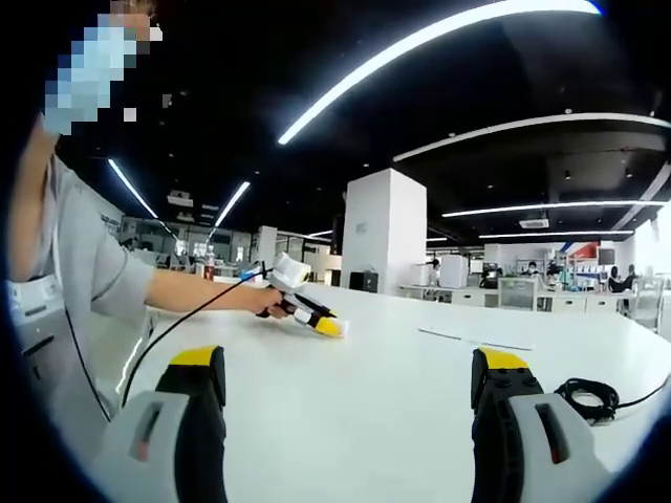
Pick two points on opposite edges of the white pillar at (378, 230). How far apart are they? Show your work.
True size: about 143.6 cm
Opposite edges: (344, 229), (425, 233)
Size in the image = sqrt((425 - 344)^2 + (233 - 229)^2) = 81 px
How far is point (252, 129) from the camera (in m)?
2.610
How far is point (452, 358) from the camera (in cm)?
32.3
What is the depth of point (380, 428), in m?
0.151
